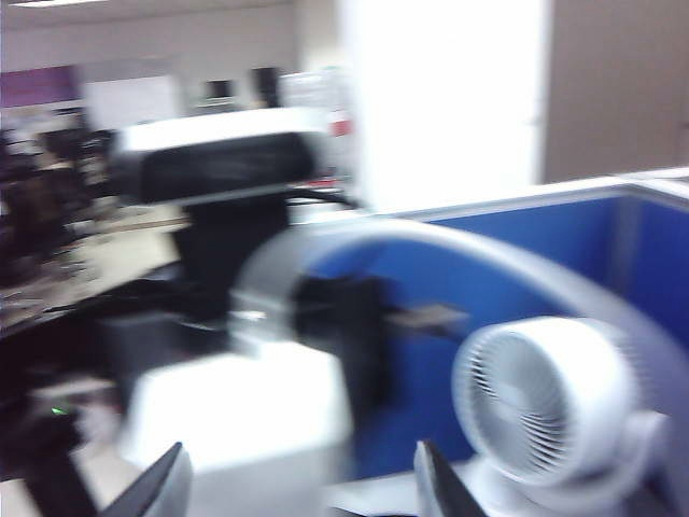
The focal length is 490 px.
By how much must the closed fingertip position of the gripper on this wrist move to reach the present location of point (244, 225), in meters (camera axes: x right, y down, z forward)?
(-0.034, -0.050, 0.101)

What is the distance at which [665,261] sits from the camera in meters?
0.653

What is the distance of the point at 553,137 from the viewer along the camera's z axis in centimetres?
182.4

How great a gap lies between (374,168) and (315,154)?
168.7 centimetres

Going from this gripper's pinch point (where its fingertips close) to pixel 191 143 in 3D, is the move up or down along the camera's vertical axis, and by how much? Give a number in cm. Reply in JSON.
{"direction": "up", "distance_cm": 7.7}

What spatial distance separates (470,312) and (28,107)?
4.917m

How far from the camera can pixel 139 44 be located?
4342 millimetres

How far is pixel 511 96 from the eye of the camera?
5.920 feet

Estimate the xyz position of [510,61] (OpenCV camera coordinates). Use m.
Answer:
(0.575, -0.700, 1.768)

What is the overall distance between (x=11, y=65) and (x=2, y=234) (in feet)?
6.686

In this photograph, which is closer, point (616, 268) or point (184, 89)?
point (616, 268)

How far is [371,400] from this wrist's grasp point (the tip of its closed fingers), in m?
0.093

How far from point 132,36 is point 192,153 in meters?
4.921

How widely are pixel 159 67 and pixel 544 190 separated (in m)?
4.492

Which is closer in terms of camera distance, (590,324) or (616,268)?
(590,324)

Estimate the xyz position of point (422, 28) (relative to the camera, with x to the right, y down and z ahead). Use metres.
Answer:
(0.249, -0.793, 1.708)

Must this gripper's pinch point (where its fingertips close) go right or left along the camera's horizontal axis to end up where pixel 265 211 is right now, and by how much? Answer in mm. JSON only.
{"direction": "left", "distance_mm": 25}

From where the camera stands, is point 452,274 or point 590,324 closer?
point 590,324

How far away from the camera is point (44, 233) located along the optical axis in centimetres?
337.4

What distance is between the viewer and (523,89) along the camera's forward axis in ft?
5.911

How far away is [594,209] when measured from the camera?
724 mm

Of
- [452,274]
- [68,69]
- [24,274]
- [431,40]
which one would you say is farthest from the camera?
[68,69]

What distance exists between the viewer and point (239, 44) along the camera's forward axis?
442.7cm

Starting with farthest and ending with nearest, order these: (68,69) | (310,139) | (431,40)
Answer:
1. (68,69)
2. (431,40)
3. (310,139)

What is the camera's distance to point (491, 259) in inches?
28.37

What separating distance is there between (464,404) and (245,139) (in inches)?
23.42

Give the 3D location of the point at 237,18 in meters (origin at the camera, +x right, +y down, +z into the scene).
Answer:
(-1.005, -2.109, 4.363)
